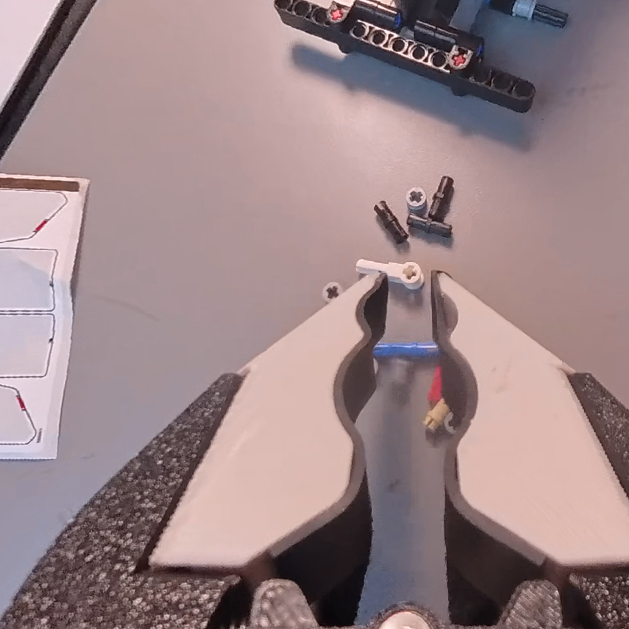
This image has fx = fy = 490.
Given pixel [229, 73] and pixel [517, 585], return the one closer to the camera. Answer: Pixel [517, 585].
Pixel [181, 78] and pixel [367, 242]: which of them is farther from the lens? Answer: Pixel [181, 78].
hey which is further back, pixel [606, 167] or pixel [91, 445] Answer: Pixel [91, 445].
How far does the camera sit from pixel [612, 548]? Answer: 5.7cm.
